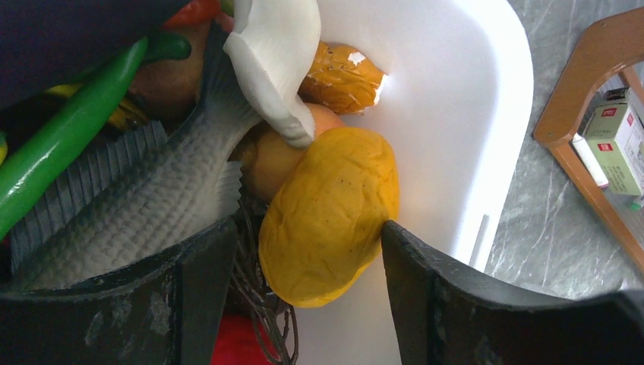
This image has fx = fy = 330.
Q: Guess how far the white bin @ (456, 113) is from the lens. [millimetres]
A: 159 millimetres
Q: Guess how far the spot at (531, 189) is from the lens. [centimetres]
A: 39.9 centimetres
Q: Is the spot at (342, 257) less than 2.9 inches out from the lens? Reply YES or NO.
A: NO
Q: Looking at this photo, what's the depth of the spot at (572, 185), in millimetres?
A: 439 millimetres
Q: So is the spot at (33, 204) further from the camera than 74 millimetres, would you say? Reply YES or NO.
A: YES
